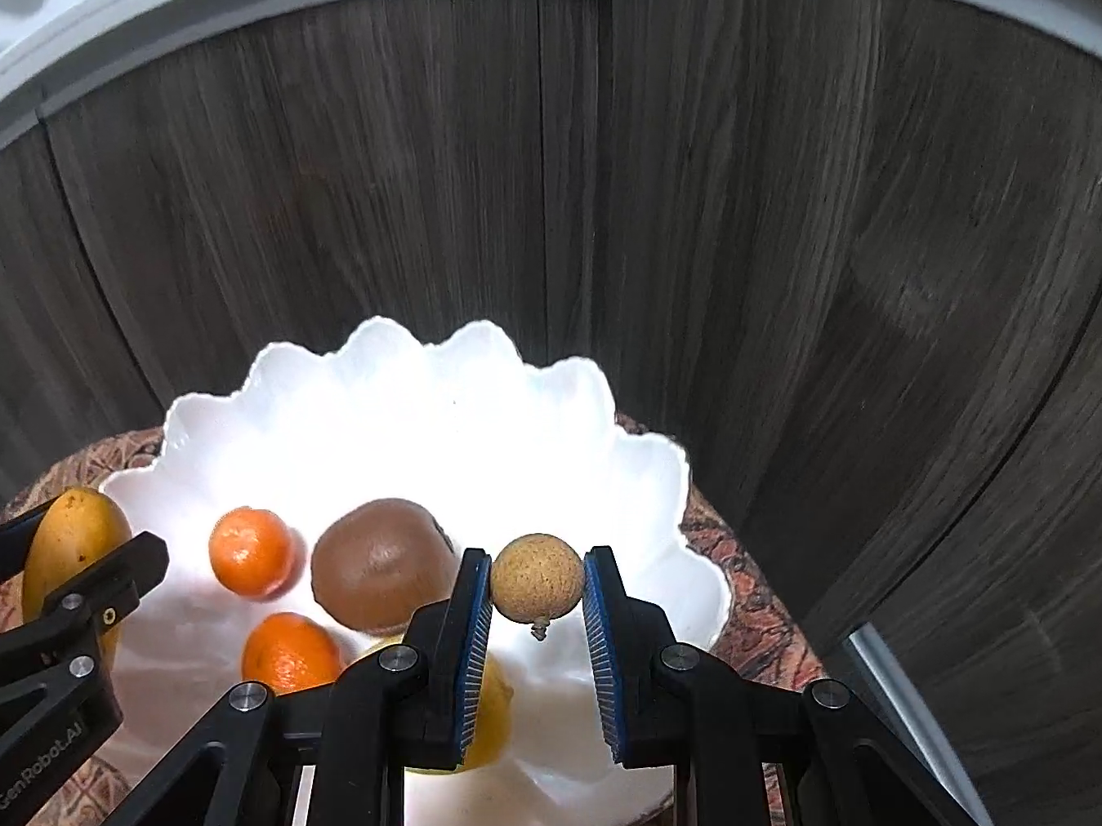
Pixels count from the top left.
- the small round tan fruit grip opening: 23 mm.
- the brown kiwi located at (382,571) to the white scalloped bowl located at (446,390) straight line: 113 mm.
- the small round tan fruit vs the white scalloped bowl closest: The small round tan fruit.
